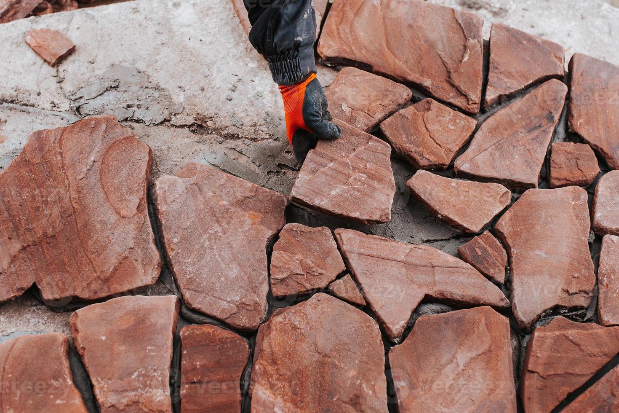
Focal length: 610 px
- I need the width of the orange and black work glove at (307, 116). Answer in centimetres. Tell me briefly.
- Something like 8.9 cm.
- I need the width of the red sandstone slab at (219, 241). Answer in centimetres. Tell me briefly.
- Something like 22.9 cm.
